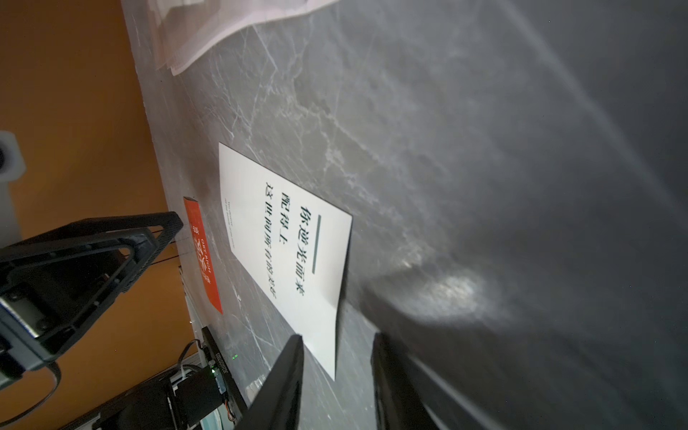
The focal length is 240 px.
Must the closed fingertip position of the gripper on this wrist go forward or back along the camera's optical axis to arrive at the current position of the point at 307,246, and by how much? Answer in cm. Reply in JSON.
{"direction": "forward", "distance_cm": 2.7}

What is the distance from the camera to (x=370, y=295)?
3.71 inches

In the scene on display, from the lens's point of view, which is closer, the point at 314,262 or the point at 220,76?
the point at 314,262

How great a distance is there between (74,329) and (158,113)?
313 millimetres

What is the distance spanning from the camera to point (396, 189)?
75mm

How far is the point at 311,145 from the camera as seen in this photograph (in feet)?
0.335

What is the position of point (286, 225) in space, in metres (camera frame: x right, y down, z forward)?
(-0.028, 0.008, 0.133)

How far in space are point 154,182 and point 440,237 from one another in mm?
623

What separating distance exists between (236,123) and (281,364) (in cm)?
13.3

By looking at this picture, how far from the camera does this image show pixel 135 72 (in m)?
0.449

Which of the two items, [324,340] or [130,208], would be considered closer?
[324,340]

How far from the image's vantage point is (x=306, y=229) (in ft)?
0.390

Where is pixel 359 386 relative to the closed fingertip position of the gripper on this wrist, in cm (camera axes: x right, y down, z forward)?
(1.0, 2.8, 1.9)

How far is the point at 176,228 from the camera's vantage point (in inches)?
8.41

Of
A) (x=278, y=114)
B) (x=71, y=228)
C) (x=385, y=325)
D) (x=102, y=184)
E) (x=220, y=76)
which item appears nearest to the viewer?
(x=385, y=325)

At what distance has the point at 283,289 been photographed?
154 millimetres

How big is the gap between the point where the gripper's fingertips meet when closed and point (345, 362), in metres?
0.031

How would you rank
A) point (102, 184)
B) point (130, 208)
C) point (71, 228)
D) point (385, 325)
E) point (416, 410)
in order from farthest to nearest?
point (130, 208) > point (102, 184) > point (71, 228) > point (385, 325) > point (416, 410)

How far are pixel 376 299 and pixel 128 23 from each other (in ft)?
1.850

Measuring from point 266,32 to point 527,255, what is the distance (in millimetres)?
125

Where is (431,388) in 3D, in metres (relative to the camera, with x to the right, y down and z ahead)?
(0.032, 0.056, 0.081)

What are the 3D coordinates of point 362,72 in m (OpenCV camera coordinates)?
(0.008, -0.040, 0.075)

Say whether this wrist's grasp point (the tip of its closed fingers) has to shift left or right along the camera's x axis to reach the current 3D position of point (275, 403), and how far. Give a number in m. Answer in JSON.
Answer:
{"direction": "left", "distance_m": 0.017}

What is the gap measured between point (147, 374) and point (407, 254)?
34.21 inches

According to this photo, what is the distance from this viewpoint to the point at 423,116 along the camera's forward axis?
0.210ft

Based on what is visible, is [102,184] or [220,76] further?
[102,184]

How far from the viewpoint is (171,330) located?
650 mm
